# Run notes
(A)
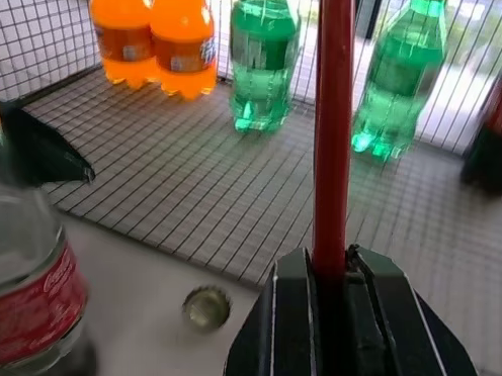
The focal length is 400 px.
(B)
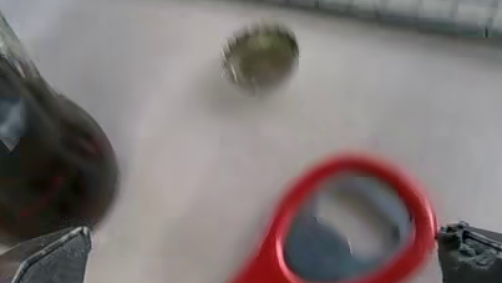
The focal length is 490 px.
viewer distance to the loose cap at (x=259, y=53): 0.189 m
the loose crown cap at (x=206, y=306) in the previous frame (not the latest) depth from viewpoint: 0.242 m
